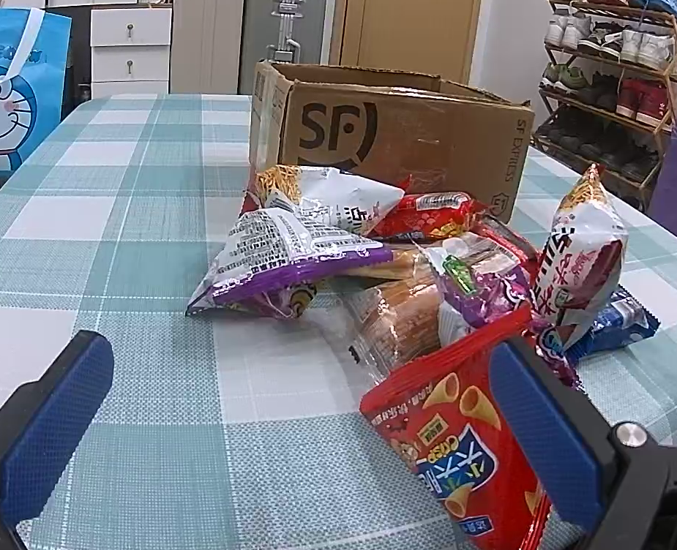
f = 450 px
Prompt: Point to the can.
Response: can't see any can

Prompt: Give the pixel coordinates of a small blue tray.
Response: no small blue tray in this image

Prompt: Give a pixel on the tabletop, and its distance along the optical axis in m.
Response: (107, 260), 0.333 m

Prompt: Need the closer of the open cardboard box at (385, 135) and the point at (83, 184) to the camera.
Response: the open cardboard box at (385, 135)

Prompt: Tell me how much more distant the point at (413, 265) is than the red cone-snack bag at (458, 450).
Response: 0.106 m

